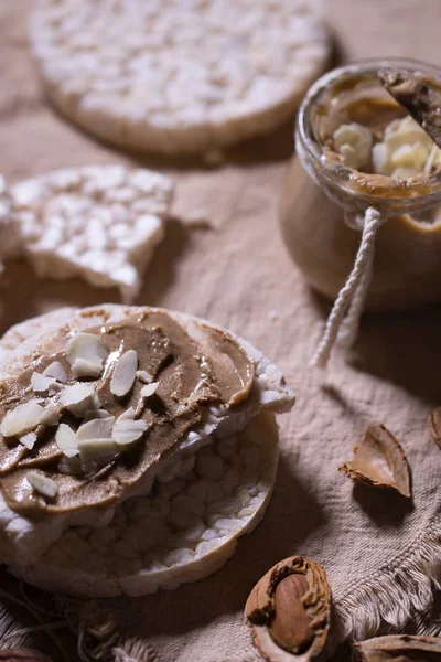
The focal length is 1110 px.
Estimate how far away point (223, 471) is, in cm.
33.4
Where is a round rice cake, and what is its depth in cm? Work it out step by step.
Position in the image: (168, 525)
Edges: (49, 589), (276, 461)
Size in the image = √((276 − 49)² + (589 − 461)²) = 261 px
Real size ≈ 7.6 cm
Depth = focal length × real size / size in the image = 1110 × 7.6 / 261 = 32.3 cm
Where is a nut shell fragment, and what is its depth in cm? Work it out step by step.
Position in the image: (290, 611)
Edges: (281, 661), (300, 556)
Size in the image = √((300 − 281)² + (661 − 556)²) = 107 px
Real size ≈ 2.9 cm
Depth = focal length × real size / size in the image = 1110 × 2.9 / 107 = 30.1 cm
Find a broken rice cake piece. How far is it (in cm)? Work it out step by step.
Position in the image: (93, 223)
Edges: (15, 221), (163, 224)
Size in the image = √((163 − 15)² + (224 − 221)²) = 148 px
Real size ≈ 5.4 cm
Depth = focal length × real size / size in the image = 1110 × 5.4 / 148 = 40.5 cm
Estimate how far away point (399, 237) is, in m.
0.351
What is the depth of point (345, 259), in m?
0.362
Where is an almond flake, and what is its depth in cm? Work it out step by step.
Position in the image: (86, 355)
Edges: (81, 332), (92, 376)
Size in the image = √((92 − 81)² + (376 − 332)²) = 45 px
Real size ≈ 1.4 cm
Depth = focal length × real size / size in the image = 1110 × 1.4 / 45 = 34.5 cm
